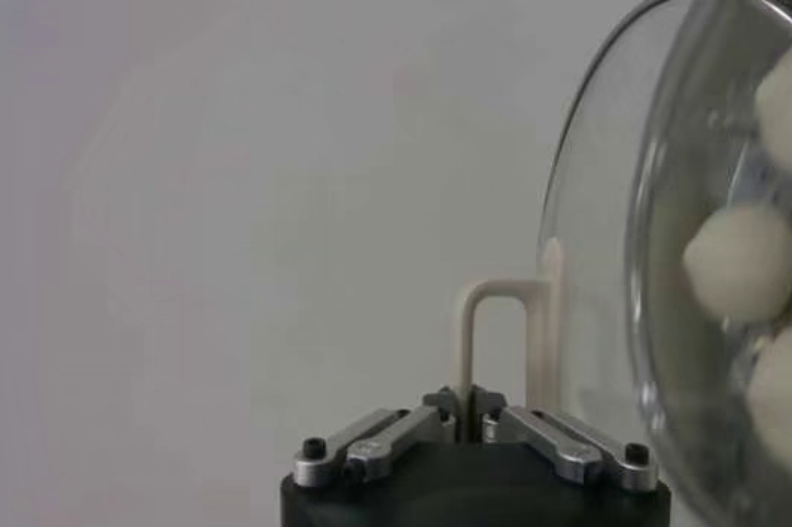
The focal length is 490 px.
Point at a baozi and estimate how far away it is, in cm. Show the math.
Position in the image: (739, 262)
Edge pixels: (726, 208), (763, 321)
Size in pixels = sqrt((763 - 726)^2 + (321 - 208)^2) = 119 px
Physical size ≈ 7.5 cm
Depth = focal length * physical size / size in pixels = 490 * 7.5 / 119 = 30.9 cm
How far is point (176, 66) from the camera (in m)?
0.532
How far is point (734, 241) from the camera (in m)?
0.302
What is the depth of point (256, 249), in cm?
51.3
